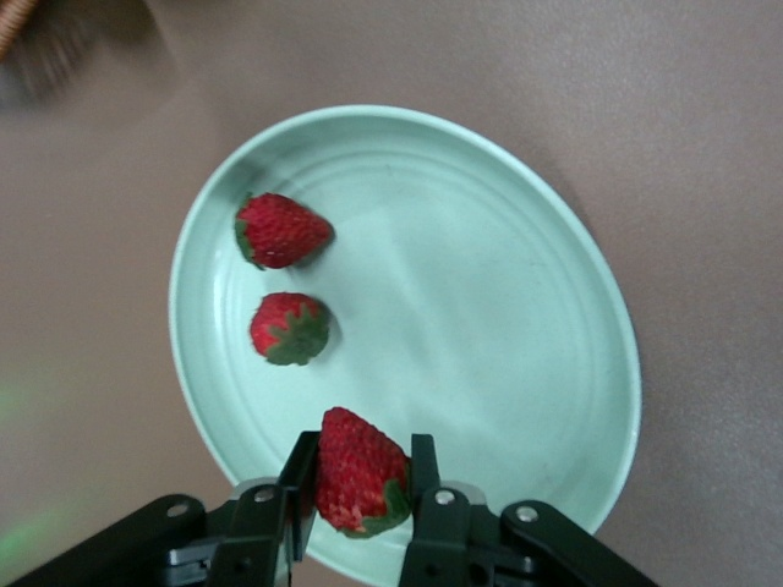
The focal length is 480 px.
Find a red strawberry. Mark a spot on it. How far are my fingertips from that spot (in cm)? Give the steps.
Where the fingertips would meet: pixel (365, 478), depth ≈ 16.4 cm
Red strawberry: pixel (362, 498), depth ≈ 12.6 cm
Ahead = object depth - fingertip depth = 12.6 - 16.4 = -3.8 cm
Right of the fingertips ≈ 0.2 cm
Down from the fingertips ≈ -0.9 cm
Distance = √(ahead² + right² + down²) = √((-3.8)² + 0.2² + (-0.9)²) = 3.9 cm
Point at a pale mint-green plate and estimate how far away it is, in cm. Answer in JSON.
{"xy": [482, 333], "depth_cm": 18.5}
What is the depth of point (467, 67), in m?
0.169
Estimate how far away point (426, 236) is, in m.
0.185
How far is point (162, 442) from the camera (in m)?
0.293
